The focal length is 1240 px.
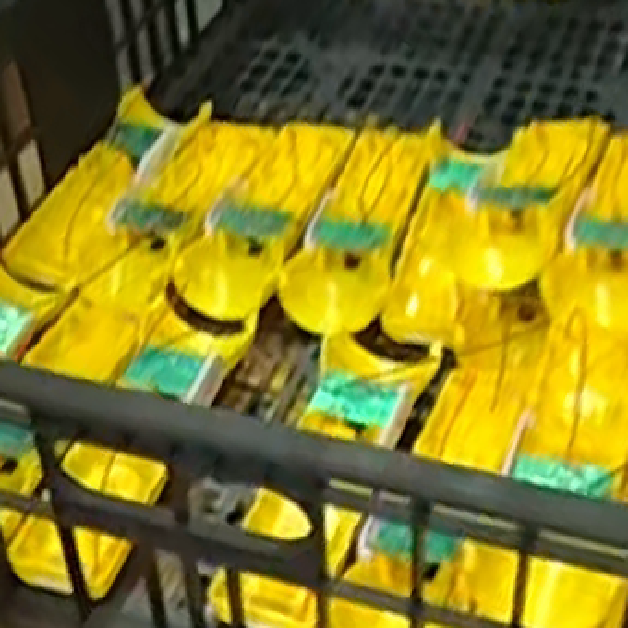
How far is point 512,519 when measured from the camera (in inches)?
13.62

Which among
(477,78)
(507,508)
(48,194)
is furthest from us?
(477,78)

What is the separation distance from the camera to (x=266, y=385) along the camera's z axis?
22.72 inches

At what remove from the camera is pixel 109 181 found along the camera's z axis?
0.668 meters

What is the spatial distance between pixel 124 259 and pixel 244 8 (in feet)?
0.961

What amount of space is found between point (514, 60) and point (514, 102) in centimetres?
5.7

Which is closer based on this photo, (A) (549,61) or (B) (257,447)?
(B) (257,447)

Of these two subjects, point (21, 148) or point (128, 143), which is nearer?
point (21, 148)

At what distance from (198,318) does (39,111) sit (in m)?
0.140

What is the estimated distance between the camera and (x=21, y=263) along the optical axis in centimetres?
62.6

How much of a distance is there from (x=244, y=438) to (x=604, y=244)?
0.853 feet

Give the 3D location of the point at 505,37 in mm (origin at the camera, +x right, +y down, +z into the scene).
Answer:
(126, -182, 824)

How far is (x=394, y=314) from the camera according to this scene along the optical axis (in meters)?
0.587

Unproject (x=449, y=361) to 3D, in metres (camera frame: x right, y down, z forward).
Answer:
(0.061, 0.021, 0.561)

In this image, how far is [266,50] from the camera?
31.77 inches

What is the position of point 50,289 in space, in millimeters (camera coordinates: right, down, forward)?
(-131, -12, 616)

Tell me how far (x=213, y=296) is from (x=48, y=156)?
12.4cm

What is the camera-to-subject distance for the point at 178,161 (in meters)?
0.677

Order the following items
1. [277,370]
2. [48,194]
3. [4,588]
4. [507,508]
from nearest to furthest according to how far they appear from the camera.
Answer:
1. [507,508]
2. [4,588]
3. [277,370]
4. [48,194]

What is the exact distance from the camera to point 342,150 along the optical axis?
699 millimetres

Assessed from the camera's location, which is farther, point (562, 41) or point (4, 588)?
point (562, 41)

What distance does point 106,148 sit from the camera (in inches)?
26.64

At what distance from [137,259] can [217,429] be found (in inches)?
10.87
